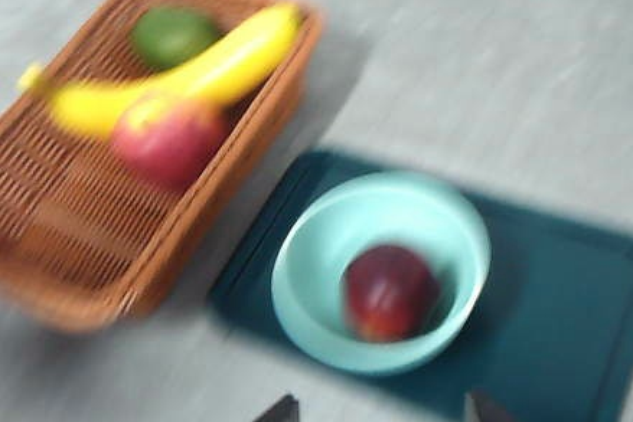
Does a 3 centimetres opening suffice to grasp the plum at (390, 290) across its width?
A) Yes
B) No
B) No

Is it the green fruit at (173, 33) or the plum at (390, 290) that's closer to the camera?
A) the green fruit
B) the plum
B) the plum

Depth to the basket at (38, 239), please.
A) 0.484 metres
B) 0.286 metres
A) 0.484 metres

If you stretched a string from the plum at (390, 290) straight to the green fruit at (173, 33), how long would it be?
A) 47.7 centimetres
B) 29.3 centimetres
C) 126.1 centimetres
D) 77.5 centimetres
B) 29.3 centimetres

